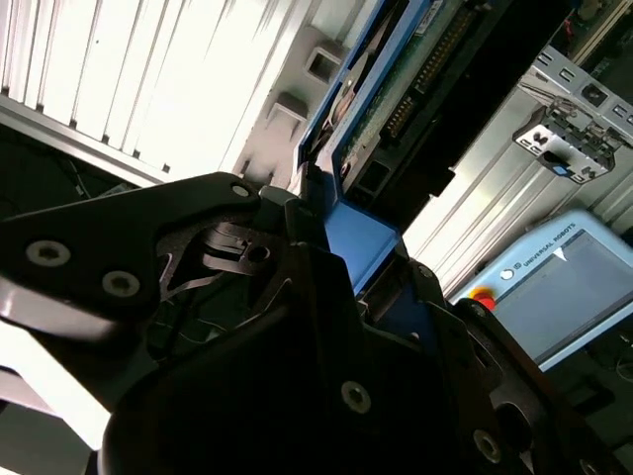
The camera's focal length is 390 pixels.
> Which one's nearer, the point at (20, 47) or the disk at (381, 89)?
I'd say the disk at (381, 89).
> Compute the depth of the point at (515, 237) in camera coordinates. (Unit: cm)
54.7cm, roughly.
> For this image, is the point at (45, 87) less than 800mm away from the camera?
Yes.
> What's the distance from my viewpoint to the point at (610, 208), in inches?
Roughly 20.5in from the viewpoint.
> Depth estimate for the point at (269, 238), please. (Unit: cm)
It's roughly 11.1cm from the lens.
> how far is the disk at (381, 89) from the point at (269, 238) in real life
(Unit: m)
Close to 0.074m.
